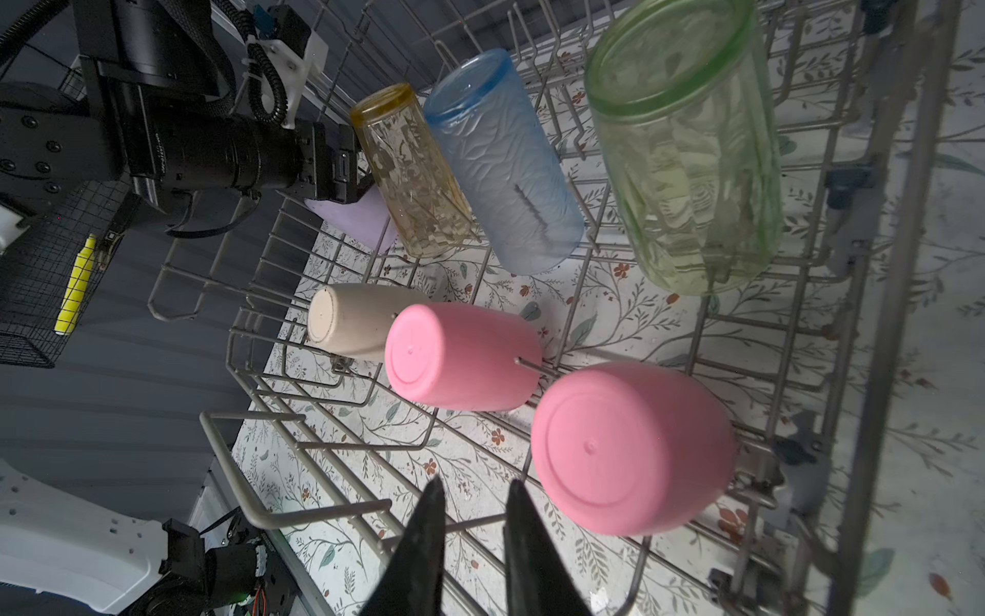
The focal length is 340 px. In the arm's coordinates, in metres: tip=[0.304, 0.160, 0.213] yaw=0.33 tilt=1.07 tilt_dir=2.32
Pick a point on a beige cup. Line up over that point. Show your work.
Beige cup: at (354, 311)
Spot straight below the gripper: (575, 496)
Gap right in the picture ≈ -0.174 m
Gap up in the picture ≈ 0.124 m
Picture right, in the arm's axes = (cos(yaw), sin(yaw)) = (cos(0.33), sin(0.33)) = (0.946, 0.324)
Picture up, in the arm's axes = (-sin(yaw), cos(yaw)) = (-0.324, 0.946)
Move = gap right · picture right + gap up · picture up = -0.174 · (0.946, 0.324) + 0.124 · (-0.324, 0.946) = (-0.205, 0.061) m
Goal = tip + move = (0.304, 0.160) + (-0.205, 0.061) = (0.099, 0.221) m
Distance to move = √((-0.205)² + 0.061²) = 0.214 m
Lined up before the move (within 0.02 m)? 0.214 ≥ 0.02, so no
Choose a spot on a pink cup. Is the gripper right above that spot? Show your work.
Pink cup: at (456, 347)
Spot straight below the gripper: (575, 496)
Gap right in the picture ≈ -0.068 m
Gap up in the picture ≈ 0.075 m
Picture right, in the arm's axes = (cos(yaw), sin(yaw)) = (cos(0.33), sin(0.33)) = (0.946, 0.324)
Picture up, in the arm's axes = (-sin(yaw), cos(yaw)) = (-0.324, 0.946)
Move = gap right · picture right + gap up · picture up = -0.068 · (0.946, 0.324) + 0.075 · (-0.324, 0.946) = (-0.089, 0.049) m
Goal = tip + move = (0.304, 0.160) + (-0.089, 0.049) = (0.215, 0.209) m
Distance to move = √((-0.089)² + 0.049²) = 0.102 m
Lined up (within 0.02 m)? 0.102 ≥ 0.02, so no
